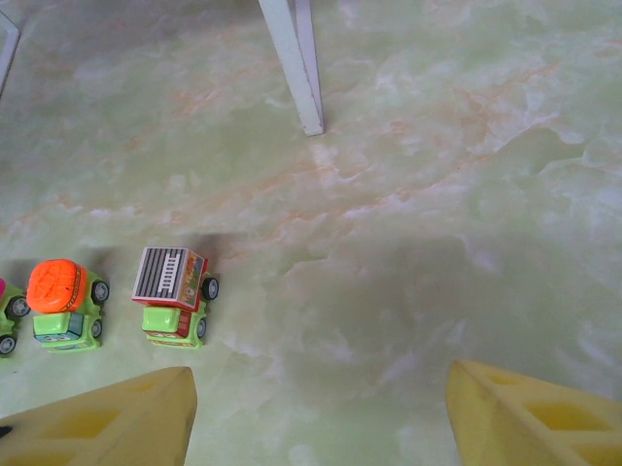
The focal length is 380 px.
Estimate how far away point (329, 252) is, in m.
0.22
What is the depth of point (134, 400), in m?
0.07
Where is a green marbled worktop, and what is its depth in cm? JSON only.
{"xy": [437, 194], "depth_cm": 22.0}
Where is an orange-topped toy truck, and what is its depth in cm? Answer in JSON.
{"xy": [67, 302], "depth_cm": 20.4}
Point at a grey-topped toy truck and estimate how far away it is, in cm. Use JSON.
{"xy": [173, 293], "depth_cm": 18.7}
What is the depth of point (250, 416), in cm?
19.2
